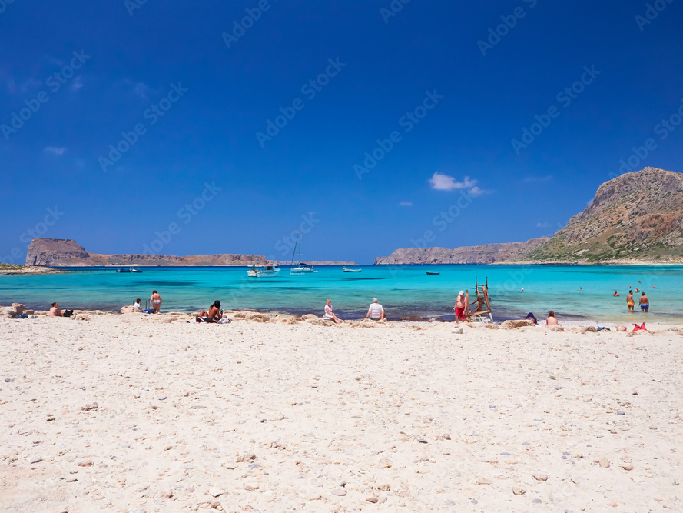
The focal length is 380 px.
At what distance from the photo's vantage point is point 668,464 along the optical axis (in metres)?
4.54

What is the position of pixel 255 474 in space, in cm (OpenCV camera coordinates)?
(-99, 252, 437)

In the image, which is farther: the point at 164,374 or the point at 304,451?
the point at 164,374

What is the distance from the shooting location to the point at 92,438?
527 centimetres

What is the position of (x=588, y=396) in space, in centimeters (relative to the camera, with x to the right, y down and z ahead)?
(449, 255, 685)

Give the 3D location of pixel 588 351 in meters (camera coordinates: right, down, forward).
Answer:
(6.65, 2.56, 10.14)

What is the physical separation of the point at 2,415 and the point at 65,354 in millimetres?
3898

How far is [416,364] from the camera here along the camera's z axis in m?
9.14

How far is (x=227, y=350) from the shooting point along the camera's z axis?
10.3 metres

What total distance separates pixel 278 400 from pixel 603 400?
574cm

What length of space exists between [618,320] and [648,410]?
18.5 meters

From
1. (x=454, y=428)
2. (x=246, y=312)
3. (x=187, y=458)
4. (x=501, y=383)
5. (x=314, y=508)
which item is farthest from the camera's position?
(x=246, y=312)

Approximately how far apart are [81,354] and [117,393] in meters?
3.52

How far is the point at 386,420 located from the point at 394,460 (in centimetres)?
121

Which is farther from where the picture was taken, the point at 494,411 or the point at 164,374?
the point at 164,374

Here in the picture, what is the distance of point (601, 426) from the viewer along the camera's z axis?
18.5 feet

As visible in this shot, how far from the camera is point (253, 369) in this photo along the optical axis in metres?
8.58

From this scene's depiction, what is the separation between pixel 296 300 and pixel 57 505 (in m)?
31.4

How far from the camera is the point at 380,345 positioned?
11196 mm

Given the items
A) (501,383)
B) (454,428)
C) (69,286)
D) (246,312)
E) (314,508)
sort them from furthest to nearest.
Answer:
(69,286) → (246,312) → (501,383) → (454,428) → (314,508)

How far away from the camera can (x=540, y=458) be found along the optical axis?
474 cm

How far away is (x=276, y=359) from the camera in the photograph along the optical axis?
9.39 meters

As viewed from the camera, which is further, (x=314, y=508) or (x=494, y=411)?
(x=494, y=411)
